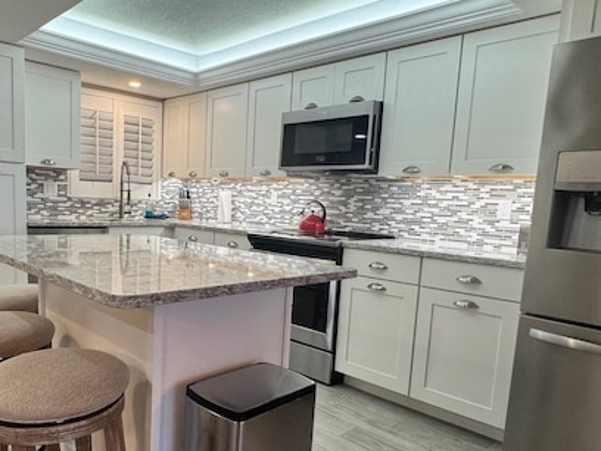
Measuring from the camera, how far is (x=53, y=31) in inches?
127

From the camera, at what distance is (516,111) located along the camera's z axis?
2751mm

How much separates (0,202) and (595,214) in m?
3.36

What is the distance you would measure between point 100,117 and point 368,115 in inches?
98.7

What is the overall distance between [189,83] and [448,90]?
2.20 m

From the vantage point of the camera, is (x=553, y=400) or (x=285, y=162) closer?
(x=553, y=400)

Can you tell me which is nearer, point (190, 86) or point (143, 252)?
point (143, 252)

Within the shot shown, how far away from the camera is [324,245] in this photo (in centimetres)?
297

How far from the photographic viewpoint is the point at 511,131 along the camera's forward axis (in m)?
2.76

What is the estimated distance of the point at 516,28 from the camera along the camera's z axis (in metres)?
2.76

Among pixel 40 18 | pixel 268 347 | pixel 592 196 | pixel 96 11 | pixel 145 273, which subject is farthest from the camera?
pixel 96 11

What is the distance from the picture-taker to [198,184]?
193 inches

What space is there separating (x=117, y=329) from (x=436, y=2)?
2535 millimetres

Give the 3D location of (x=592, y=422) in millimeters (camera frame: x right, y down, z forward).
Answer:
(1134, 780, 1975)

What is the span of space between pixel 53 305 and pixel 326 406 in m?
1.60

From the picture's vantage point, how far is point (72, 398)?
1.13 metres

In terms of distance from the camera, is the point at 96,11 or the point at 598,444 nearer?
the point at 598,444

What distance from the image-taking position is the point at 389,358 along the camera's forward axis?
109 inches

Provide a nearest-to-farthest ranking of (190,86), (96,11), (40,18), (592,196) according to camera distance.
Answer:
1. (592,196)
2. (40,18)
3. (96,11)
4. (190,86)

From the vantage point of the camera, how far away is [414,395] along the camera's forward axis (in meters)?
2.67

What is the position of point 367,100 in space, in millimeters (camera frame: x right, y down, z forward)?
(410, -792, 3217)

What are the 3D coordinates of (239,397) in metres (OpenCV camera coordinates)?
(-0.19, 0.52, 1.39)

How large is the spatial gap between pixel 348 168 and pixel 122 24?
200 centimetres
